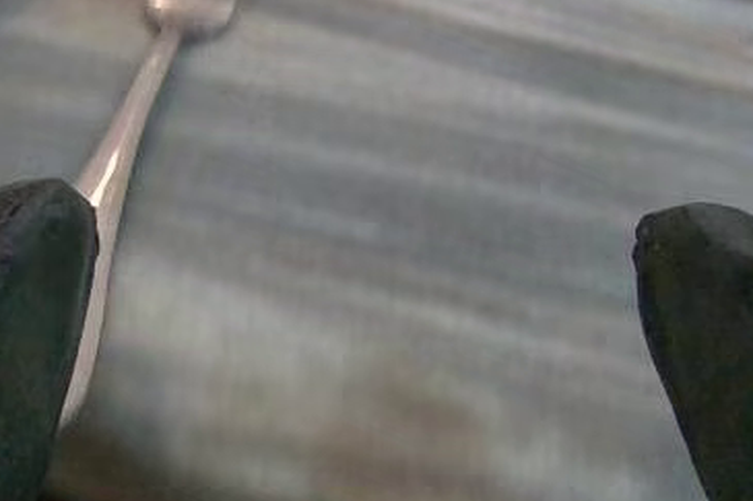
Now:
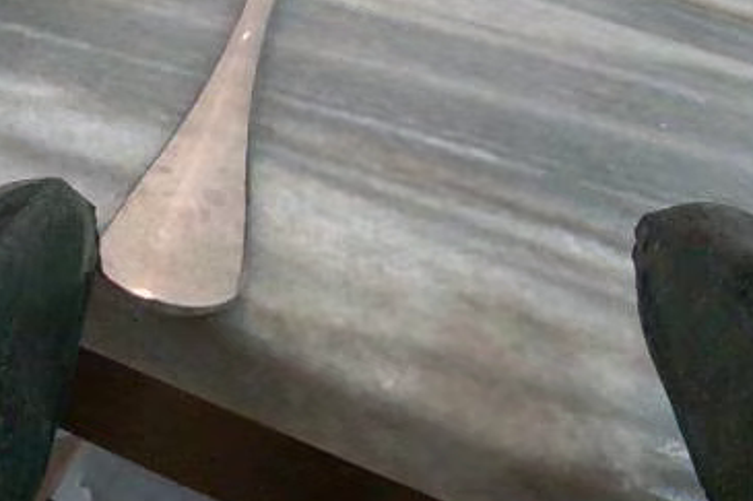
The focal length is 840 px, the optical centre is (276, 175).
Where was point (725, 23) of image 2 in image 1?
[613, 74]
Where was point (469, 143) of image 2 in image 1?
[352, 219]
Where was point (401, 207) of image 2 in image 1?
[278, 292]
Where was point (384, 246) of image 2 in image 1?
[258, 335]
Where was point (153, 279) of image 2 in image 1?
hidden
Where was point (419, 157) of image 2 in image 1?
[301, 238]
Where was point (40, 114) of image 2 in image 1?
out of view
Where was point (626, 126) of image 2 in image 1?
[509, 189]
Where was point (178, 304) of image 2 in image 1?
hidden
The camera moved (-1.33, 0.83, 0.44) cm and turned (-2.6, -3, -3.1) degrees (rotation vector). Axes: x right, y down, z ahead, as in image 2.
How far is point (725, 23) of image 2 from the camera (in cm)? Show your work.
Match in image 1: (613, 74)
Lens distortion: small
Without the rotation = (613, 74) rotated by (2.6, 3, 3.1) degrees = (674, 52)
Parallax in x = 674 - 725 = -51 px
Pixels from centre = 674 - 276 = 398 px
Depth = (focal length · move right - pixels from centre · move ahead) / parallax = (840 · (-1.33) - 398 · 0.44) / (-51) = (-1117.2 - 175.12) / (-51) = -1292.32 / (-51) = 25.3 cm
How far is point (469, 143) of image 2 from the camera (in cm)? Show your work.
Match in image 1: (352, 219)
Lens distortion: small
Without the rotation = (352, 219) rotated by (2.6, 3, 3.1) degrees = (395, 186)
Parallax in x = 395 - 469 = -74 px
Pixels from centre = 395 - 276 = 119 px
Depth = (focal length · move right - pixels from centre · move ahead) / parallax = (840 · (-1.33) - 119 · 0.44) / (-74) = (-1117.2 - 52.36) / (-74) = -1169.56 / (-74) = 15.8 cm
